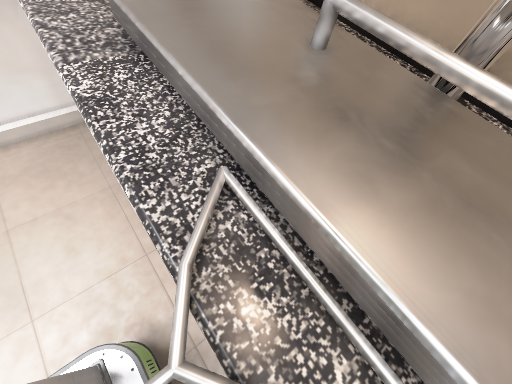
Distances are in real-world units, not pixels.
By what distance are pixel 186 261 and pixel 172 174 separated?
10.5 cm

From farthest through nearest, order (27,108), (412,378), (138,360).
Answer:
(27,108) > (138,360) > (412,378)

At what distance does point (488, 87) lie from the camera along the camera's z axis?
0.737 feet

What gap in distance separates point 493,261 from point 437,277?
0.204 feet

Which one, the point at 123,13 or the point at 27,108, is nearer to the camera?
the point at 123,13

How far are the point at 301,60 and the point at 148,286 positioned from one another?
1.057 metres

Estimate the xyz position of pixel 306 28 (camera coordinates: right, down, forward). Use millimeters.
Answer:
(85, -275, 385)

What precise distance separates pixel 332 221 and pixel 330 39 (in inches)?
13.16

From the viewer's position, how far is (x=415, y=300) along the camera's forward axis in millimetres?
170

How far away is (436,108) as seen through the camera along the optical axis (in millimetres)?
310

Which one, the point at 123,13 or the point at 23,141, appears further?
the point at 23,141

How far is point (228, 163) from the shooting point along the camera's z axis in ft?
0.906

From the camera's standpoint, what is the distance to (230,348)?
0.180m

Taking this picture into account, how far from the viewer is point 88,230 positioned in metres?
1.097

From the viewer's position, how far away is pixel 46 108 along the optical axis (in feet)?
4.293

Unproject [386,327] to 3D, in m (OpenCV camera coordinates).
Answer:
(0.106, 0.110, 0.185)

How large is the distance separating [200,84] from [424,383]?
14.06 inches

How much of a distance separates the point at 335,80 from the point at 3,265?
1435mm

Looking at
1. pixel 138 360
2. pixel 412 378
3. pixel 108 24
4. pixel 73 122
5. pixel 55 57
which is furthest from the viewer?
pixel 73 122

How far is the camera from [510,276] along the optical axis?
7.52 inches

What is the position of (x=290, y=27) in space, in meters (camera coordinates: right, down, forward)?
(0.057, -0.273, 0.379)

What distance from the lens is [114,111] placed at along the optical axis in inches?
11.63

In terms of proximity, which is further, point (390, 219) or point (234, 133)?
point (234, 133)
